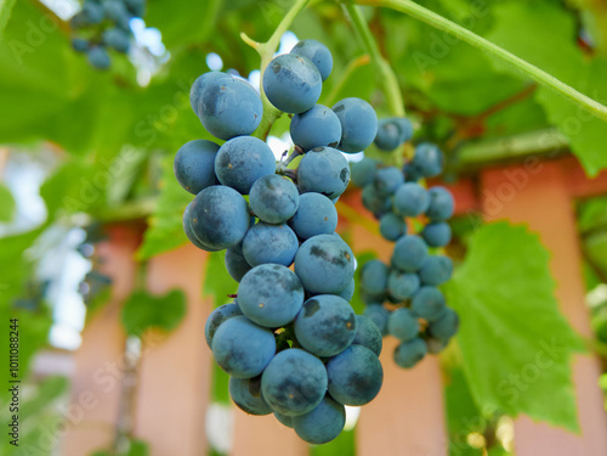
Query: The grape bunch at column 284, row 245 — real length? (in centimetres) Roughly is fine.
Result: 10 cm.
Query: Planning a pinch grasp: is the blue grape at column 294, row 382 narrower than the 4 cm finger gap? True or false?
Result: True.
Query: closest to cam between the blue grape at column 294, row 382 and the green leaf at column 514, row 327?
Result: The blue grape.
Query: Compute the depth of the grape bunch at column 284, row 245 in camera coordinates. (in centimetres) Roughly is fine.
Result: 19 cm.
